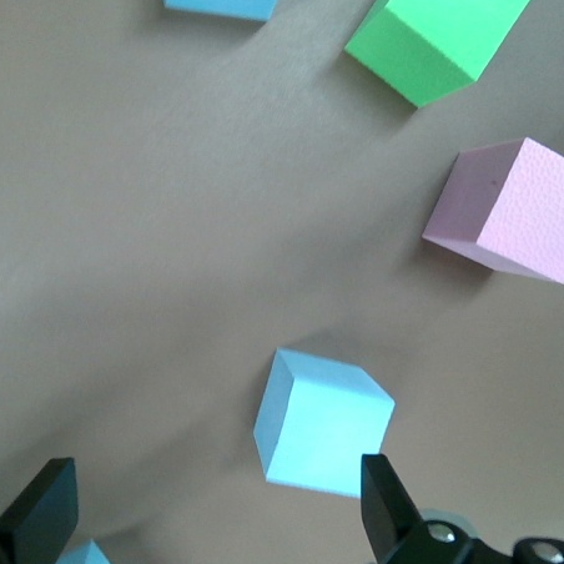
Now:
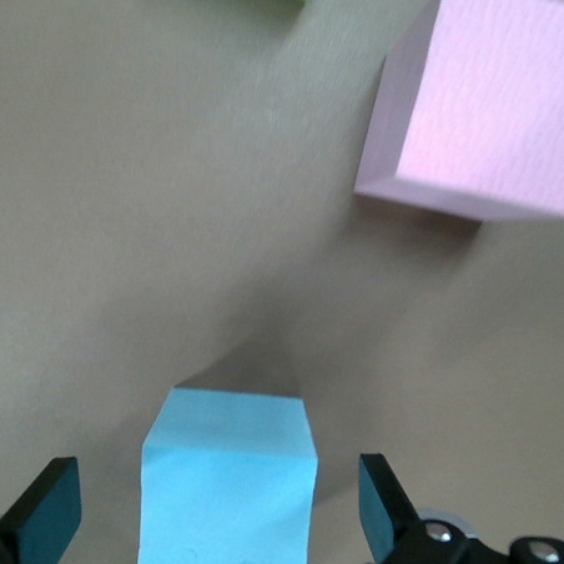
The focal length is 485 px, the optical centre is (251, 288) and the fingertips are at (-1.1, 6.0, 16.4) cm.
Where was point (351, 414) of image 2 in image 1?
[389, 382]
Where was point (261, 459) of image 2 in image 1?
[358, 396]
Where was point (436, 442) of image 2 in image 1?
[438, 409]
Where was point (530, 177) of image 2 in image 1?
[544, 257]
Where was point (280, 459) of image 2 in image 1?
[370, 399]
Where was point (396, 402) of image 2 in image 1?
[418, 378]
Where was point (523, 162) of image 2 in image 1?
[542, 248]
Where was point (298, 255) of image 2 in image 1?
[379, 271]
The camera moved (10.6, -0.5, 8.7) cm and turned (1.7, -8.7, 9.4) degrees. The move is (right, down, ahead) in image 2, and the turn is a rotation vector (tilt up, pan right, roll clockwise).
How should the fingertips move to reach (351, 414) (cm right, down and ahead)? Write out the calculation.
Match in image 1: (389, 382)
Lens distortion: small
Corrected for the turn = (389, 382) rotated by (-1.7, 8.7, -9.4) degrees = (490, 371)
Disparity in x = 490 - 351 = 139 px
Pixels from centre = 490 - 251 = 239 px
Depth = (focal length * move right - pixels from centre * move ahead) / disparity = (485 * 10.6 - 239 * 8.7) / 139 = (5141 - 2079.3) / 139 = 3061.7 / 139 = 22.0 cm
Right of the camera = (x - centre x) * depth / focal length = (351 - 251) * 22.0 / 485 = 4.5 cm
Down from the camera = (y - centre y) * depth / focal length = (414 - 288) * 22.0 / 485 = 5.7 cm
Offset = (right, down, depth) - fingertips = (4.5, 5.7, 22.0) - (-1.1, 6.0, 16.4) = (5.6, -0.3, 5.6) cm
Between the fingers? no
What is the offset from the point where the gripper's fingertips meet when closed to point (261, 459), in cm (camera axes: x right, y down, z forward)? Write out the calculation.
Match in image 1: (358, 396)
Lens distortion: small
Corrected for the turn = (358, 396) rotated by (-1.7, 8.7, -9.4) degrees = (458, 391)
Disparity in x = 458 - 261 = 197 px
Pixels from centre = 458 - 251 = 207 px
Depth = (focal length * move right - pixels from centre * move ahead) / disparity = (485 * 10.6 - 207 * 8.7) / 197 = (5141 - 1800.9) / 197 = 3340.1 / 197 = 17.0 cm
Right of the camera = (x - centre x) * depth / focal length = (261 - 251) * 17.0 / 485 = 0.4 cm
Down from the camera = (y - centre y) * depth / focal length = (459 - 288) * 17.0 / 485 = 6.0 cm
Offset = (right, down, depth) - fingertips = (0.4, 6.0, 17.0) - (-1.1, 6.0, 16.4) = (1.5, 0.0, 0.6) cm
Between the fingers? maybe
